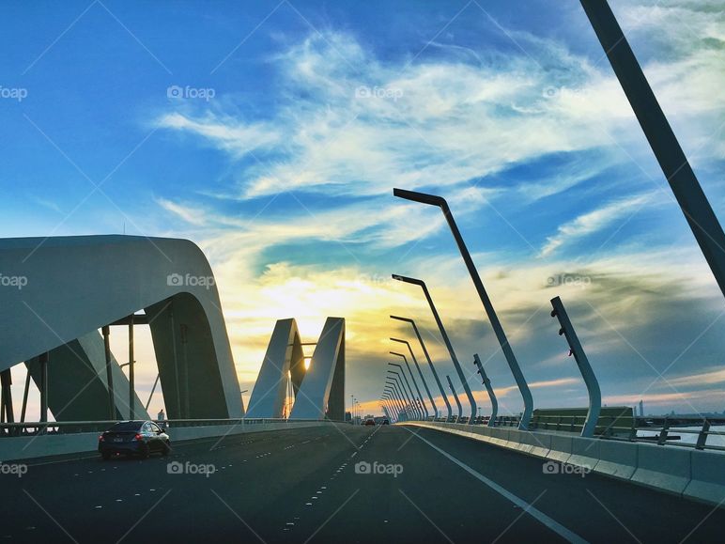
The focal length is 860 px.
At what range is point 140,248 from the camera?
49.7m

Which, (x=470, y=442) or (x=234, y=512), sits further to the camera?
(x=470, y=442)

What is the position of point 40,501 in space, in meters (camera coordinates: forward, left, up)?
(13.07, 4.92, -3.51)

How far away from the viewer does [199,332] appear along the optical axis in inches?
2556

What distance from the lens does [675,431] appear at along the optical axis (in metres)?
18.7

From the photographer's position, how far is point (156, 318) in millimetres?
61592

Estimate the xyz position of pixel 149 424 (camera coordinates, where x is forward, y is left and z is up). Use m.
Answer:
(29.69, 7.39, -5.29)

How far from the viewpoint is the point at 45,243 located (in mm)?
38905

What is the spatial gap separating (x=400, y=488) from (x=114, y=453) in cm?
1495

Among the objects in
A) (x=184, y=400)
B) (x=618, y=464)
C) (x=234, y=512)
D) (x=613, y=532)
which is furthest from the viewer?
(x=184, y=400)

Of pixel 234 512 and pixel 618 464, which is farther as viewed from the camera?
pixel 618 464

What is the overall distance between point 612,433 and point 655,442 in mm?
6317

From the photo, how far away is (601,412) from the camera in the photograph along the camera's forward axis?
4606 centimetres

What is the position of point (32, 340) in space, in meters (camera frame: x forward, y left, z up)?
(36.37, 14.06, -2.92)

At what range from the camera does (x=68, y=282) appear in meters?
40.5

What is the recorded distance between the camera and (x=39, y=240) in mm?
39092

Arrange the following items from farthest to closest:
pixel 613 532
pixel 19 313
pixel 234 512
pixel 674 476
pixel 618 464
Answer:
pixel 19 313 → pixel 618 464 → pixel 674 476 → pixel 234 512 → pixel 613 532

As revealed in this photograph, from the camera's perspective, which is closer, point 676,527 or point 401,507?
point 676,527

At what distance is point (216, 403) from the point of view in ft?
226

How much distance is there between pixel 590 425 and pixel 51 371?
4032cm

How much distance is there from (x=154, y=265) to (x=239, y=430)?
664 inches

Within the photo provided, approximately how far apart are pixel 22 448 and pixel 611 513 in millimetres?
20445

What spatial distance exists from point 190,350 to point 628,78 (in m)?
56.5
